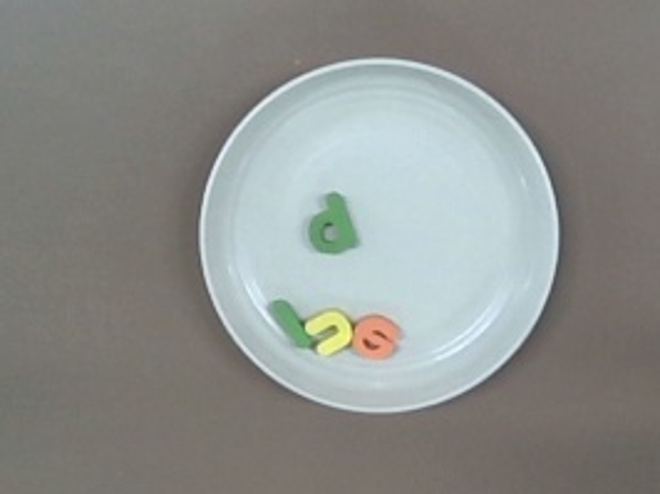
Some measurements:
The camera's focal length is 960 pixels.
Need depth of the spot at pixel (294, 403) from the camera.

58 cm

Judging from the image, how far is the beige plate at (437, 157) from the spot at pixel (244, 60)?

12 cm

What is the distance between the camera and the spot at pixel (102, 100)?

55 cm

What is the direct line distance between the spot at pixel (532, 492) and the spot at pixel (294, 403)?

15 cm

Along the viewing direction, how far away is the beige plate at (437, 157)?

54 cm

